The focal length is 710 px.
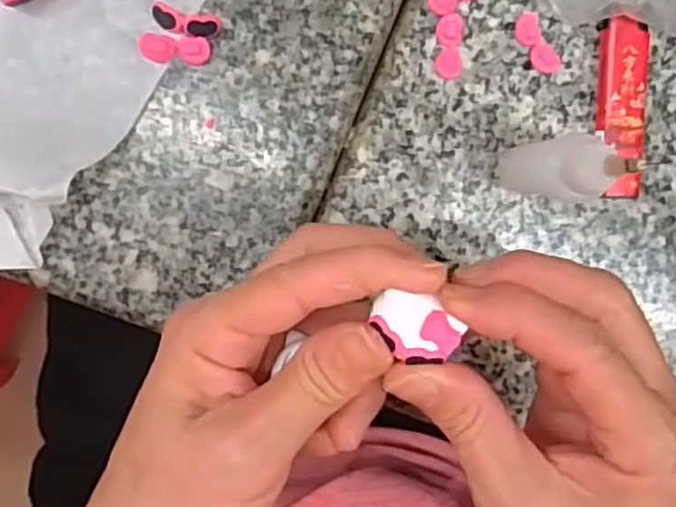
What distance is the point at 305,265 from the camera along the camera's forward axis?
202 mm

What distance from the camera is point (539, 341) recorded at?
0.19 metres

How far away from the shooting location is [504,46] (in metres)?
0.28

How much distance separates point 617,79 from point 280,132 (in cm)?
13.2

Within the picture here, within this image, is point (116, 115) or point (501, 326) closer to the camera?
point (501, 326)

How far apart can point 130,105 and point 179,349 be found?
103 millimetres

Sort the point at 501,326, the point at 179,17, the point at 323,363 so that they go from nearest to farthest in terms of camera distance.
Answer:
1. the point at 501,326
2. the point at 323,363
3. the point at 179,17

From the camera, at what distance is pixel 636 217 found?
0.28 metres

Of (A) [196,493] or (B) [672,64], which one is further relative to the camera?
(B) [672,64]

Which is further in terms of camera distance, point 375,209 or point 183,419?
point 375,209

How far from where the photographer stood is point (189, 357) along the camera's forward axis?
0.21 m

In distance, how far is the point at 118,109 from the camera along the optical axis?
267mm

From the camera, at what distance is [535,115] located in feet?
0.91

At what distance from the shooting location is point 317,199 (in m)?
0.28

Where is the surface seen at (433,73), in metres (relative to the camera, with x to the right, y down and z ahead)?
(0.037, -0.071, 0.275)

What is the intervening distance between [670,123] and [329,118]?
0.456 feet

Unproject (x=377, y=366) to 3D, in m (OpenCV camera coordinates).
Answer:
(0.011, 0.031, 0.200)

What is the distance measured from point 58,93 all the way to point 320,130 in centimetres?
9.5

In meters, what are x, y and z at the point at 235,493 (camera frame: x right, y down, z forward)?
(-0.027, 0.065, 0.200)

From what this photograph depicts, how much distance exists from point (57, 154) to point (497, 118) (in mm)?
164

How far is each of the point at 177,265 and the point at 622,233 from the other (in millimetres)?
177

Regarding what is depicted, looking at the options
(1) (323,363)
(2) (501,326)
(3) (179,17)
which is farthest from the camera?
(3) (179,17)

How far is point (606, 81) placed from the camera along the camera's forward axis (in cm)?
27.0
